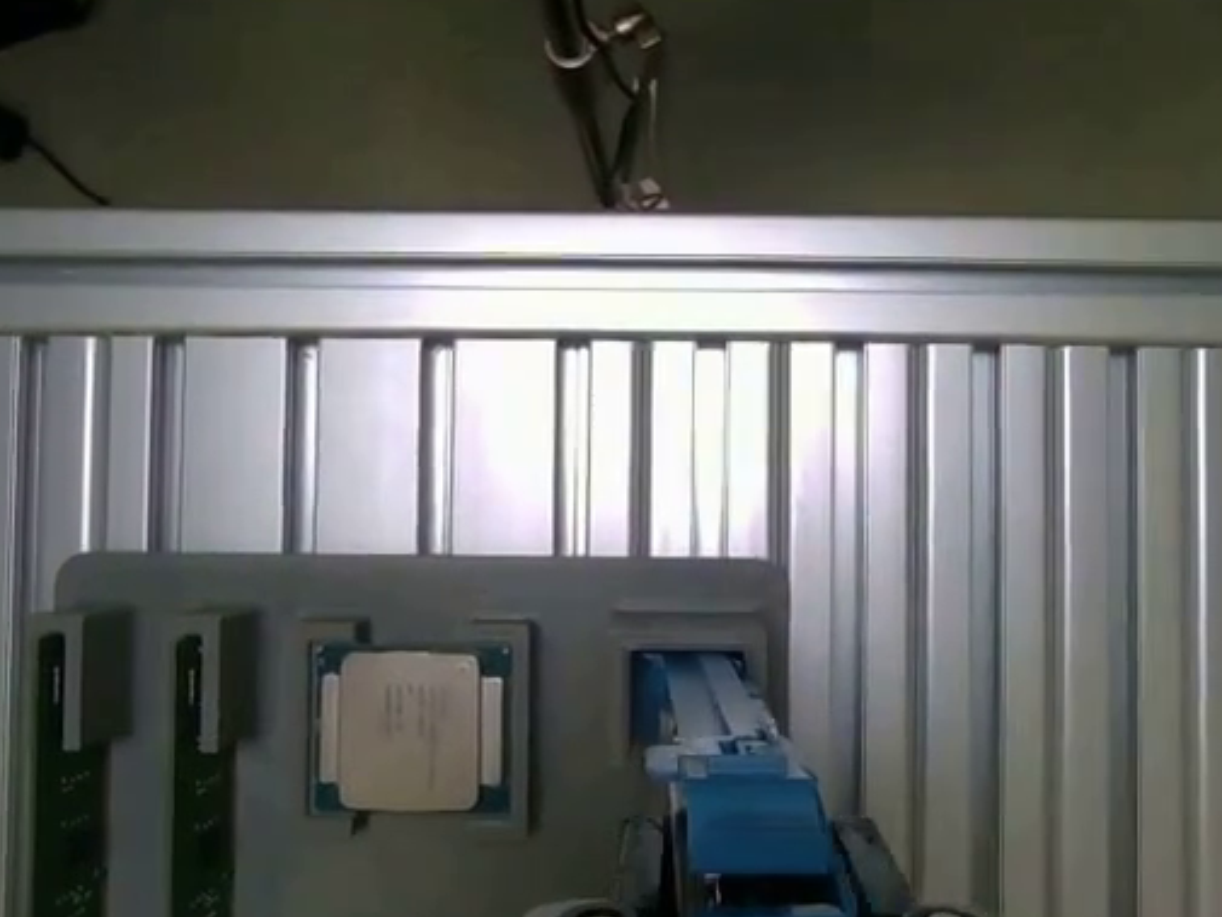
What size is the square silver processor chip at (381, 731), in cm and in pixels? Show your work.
True span ≈ 4.4 cm
Endpoints: (320, 731), (480, 731)
Apparent span = 480 - 320 = 160 px
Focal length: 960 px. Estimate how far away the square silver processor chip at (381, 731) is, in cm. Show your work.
Depth = focal length · true span / apparent span = 960 · 4.4 / 160 = 26.4 cm
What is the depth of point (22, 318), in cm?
27.6
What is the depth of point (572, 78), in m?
0.466
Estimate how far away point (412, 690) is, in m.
0.253
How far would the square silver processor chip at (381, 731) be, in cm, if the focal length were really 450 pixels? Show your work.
Depth = focal length · true span / apparent span = 450 · 4.4 / 160 = 12.4 cm
